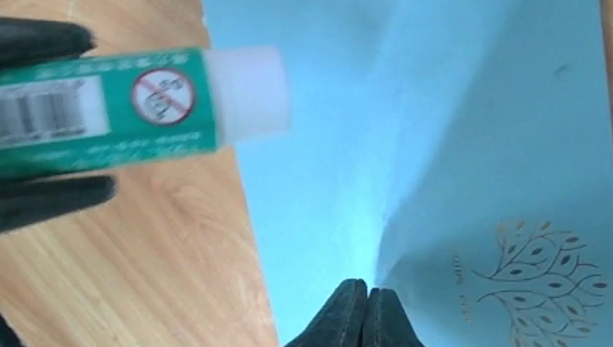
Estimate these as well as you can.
Where along the depth axis is the spot at [101, 343], counting from the camera?
11.6 inches
distance from camera to the spot at [285, 122]?
4.7 inches
Range to the spot at [271, 281]?
7.8 inches
